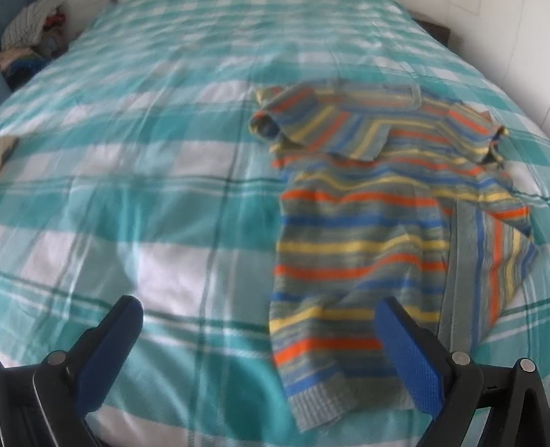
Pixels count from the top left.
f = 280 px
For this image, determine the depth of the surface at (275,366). 0.191m.
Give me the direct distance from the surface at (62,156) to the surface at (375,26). 1.058m.
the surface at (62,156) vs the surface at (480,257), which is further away The surface at (62,156).
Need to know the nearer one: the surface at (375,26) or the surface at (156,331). The surface at (156,331).
